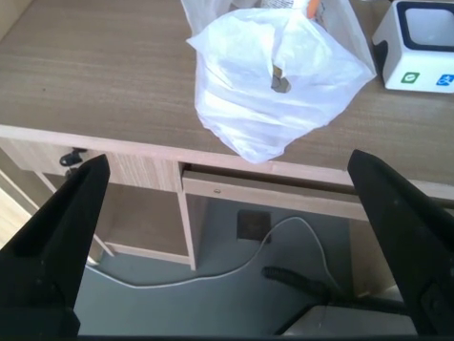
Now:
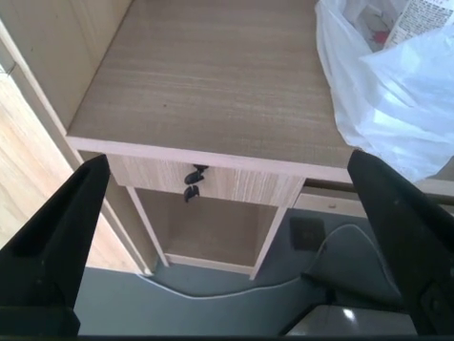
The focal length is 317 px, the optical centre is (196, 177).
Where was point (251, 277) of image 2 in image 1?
[192, 267]
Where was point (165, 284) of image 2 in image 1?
[109, 273]
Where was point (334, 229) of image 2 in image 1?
[279, 222]
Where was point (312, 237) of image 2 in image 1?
[258, 229]
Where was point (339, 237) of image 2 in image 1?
[284, 229]
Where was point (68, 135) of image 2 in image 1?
out of view
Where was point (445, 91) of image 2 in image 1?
[250, 72]
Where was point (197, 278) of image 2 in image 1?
[141, 267]
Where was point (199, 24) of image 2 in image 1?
[100, 13]
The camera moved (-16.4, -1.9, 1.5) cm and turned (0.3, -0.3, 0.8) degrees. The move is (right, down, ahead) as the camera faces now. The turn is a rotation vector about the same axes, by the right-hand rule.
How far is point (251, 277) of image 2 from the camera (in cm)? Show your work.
Match in image 1: (192, 267)
Lens distortion: small
Corrected for the turn = (192, 267) rotated by (-0.3, 0.3, -0.8) degrees = (195, 269)
Disparity in x = 195 - 251 = -56 px
Pixels from centre = 195 - 196 = -1 px
Depth = (focal length * move right - pixels from centre * move ahead) / disparity = (317 * (-16.4) - (-1) * 1.5) / (-56) = (-5198.8 - (-1.5)) / (-56) = -5197.3 / (-56) = 92.8 cm
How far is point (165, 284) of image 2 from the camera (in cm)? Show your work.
Match in image 1: (109, 273)
Lens distortion: small
Corrected for the turn = (109, 273) rotated by (-0.3, 0.3, -0.8) degrees = (112, 276)
Disparity in x = 112 - 165 = -53 px
Pixels from centre = 112 - 196 = -84 px
Depth = (focal length * move right - pixels from centre * move ahead) / disparity = (317 * (-16.4) - (-84) * 1.5) / (-53) = (-5198.8 - (-126)) / (-53) = -5072.8 / (-53) = 95.7 cm
